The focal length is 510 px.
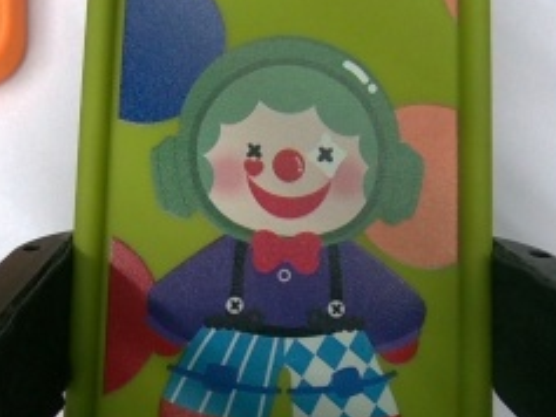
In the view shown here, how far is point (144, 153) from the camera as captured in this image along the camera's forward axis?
0.079 meters

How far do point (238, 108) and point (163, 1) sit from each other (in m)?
0.022

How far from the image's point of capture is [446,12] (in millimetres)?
86

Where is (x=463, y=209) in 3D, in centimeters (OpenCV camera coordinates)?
(2.9, 0.0, 8.3)

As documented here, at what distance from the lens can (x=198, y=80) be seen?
0.081m

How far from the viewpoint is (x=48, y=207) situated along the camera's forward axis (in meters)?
0.138

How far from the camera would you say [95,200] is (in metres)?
0.078

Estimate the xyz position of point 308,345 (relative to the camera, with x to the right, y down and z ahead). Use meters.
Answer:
(0.004, 0.021, 0.078)

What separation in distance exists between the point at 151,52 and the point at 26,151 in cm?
8.0

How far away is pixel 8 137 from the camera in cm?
14.2

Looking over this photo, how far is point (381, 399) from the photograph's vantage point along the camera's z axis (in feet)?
0.256

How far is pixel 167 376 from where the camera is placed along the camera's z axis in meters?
0.075

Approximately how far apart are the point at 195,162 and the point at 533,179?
0.340ft

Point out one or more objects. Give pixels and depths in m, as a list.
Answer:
- green phone case (287, 233): 0.080 m

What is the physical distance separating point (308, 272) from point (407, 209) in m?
0.018
